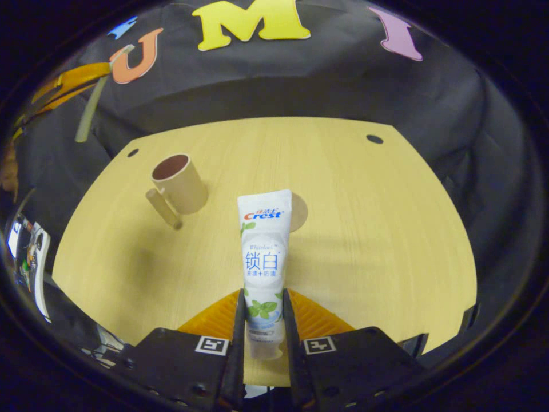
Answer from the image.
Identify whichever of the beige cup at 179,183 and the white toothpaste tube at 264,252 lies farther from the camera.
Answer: the beige cup
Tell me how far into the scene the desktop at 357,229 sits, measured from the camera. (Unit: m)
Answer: 0.271 m
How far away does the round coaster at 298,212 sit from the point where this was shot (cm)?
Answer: 30.2 cm
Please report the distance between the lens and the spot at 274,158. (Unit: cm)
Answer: 40.2 cm
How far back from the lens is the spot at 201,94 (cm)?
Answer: 48.8 cm
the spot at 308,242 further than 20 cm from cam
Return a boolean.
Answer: true
